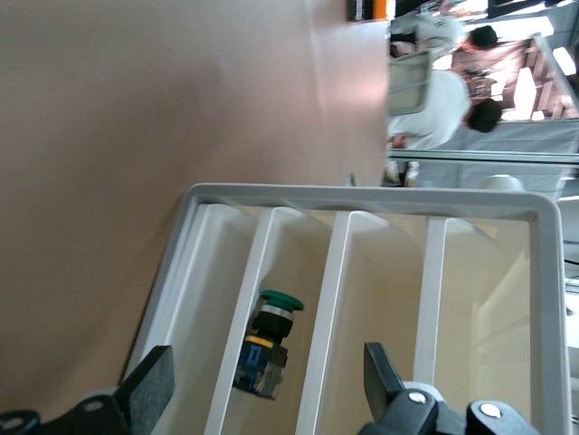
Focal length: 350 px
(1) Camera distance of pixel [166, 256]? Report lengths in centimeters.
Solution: It's 30.4 centimeters away.
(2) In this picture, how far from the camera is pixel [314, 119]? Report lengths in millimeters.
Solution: About 629 millimeters from the camera.
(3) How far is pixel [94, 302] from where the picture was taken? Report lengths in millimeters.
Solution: 248 millimeters from the camera.
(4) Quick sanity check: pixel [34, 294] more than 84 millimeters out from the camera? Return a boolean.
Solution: true
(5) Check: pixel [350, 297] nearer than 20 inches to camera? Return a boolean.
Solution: true
